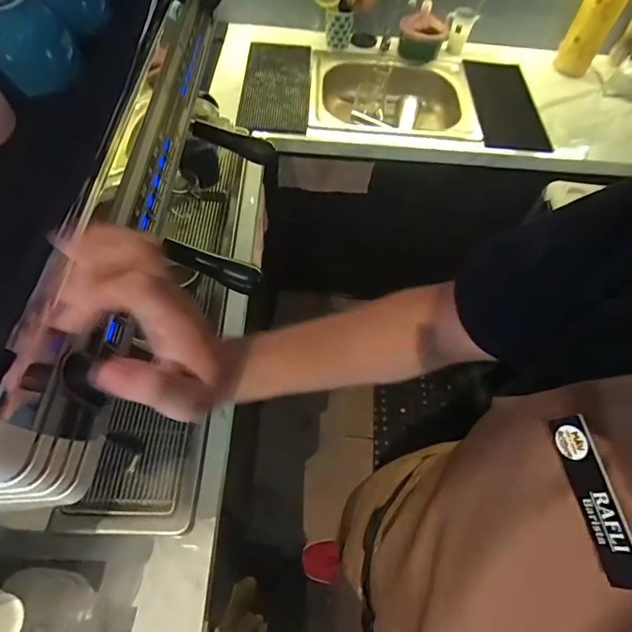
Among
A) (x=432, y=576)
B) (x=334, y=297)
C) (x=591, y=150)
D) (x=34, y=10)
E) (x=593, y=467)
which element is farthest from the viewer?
(x=334, y=297)

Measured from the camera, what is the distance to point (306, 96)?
1.251 metres

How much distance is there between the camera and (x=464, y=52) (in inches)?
53.21

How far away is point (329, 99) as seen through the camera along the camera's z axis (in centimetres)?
143.7

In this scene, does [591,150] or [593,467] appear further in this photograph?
[591,150]

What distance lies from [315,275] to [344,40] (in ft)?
2.492

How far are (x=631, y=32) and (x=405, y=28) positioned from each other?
24.52 inches

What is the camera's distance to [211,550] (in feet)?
2.113

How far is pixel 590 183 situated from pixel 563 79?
0.421 meters

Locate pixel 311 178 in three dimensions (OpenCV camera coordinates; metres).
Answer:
(-0.014, -0.402, 1.260)

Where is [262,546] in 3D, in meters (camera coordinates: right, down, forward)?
(-0.176, 0.755, 1.414)

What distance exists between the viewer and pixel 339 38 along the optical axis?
1.383 m

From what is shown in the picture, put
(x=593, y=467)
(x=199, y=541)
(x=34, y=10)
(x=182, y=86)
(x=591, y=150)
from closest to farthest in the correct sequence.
(x=593, y=467)
(x=34, y=10)
(x=182, y=86)
(x=199, y=541)
(x=591, y=150)

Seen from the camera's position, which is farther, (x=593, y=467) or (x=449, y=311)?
(x=449, y=311)

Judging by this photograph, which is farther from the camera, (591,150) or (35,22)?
(591,150)

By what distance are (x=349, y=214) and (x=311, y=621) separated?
1.205m

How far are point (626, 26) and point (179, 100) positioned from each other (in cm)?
131.4

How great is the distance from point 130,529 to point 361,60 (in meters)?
1.420

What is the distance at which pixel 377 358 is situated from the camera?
42.3 centimetres

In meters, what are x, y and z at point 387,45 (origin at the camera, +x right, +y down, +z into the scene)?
(0.234, -0.883, 1.412)

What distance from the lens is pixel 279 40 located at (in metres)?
1.380

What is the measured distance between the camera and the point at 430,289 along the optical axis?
445 millimetres

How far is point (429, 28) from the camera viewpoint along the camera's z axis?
129.3 centimetres
